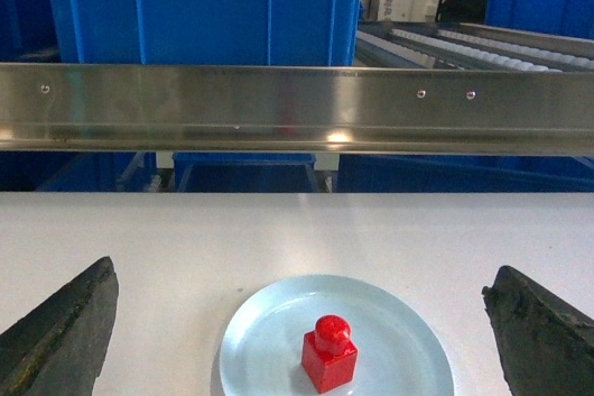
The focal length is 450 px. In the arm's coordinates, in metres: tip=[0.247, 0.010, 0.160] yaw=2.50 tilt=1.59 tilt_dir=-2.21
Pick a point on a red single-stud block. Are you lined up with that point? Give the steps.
Red single-stud block: at (330, 355)
Going straight down, the gripper lands: below the image
Offset right in the image ≈ 0.043 m
Offset up in the image ≈ 0.147 m
Image right, in the arm's axes = (cos(yaw), sin(yaw)) = (cos(2.50), sin(2.50)) = (-0.801, 0.598)
Image up, in the arm's axes = (-sin(yaw), cos(yaw)) = (-0.598, -0.801)
Move = offset right · image right + offset up · image up = 0.043 · (-0.801, 0.598) + 0.147 · (-0.598, -0.801) = (-0.122, -0.092) m
Goal = tip + move = (0.247, 0.010) + (-0.122, -0.092) = (0.125, -0.082) m
Distance to move = √((-0.122)² + (-0.092)²) = 0.153 m
Lined up (within 0.02 m)? 0.153 ≥ 0.02, so no
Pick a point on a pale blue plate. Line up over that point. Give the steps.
Pale blue plate: at (400, 388)
Going straight down, the gripper lands: below the image
Offset right in the image ≈ 0.102 m
Offset up in the image ≈ 0.146 m
Image right, in the arm's axes = (cos(yaw), sin(yaw)) = (cos(2.50), sin(2.50)) = (-0.801, 0.598)
Image up, in the arm's axes = (-sin(yaw), cos(yaw)) = (-0.598, -0.801)
Move = offset right · image right + offset up · image up = 0.102 · (-0.801, 0.598) + 0.146 · (-0.598, -0.801) = (-0.169, -0.056) m
Goal = tip + move = (0.247, 0.010) + (-0.169, -0.056) = (0.078, -0.046) m
Distance to move = √((-0.169)² + (-0.056)²) = 0.178 m
Lined up to begin with (within 0.02 m)? 0.178 ≥ 0.02, so no
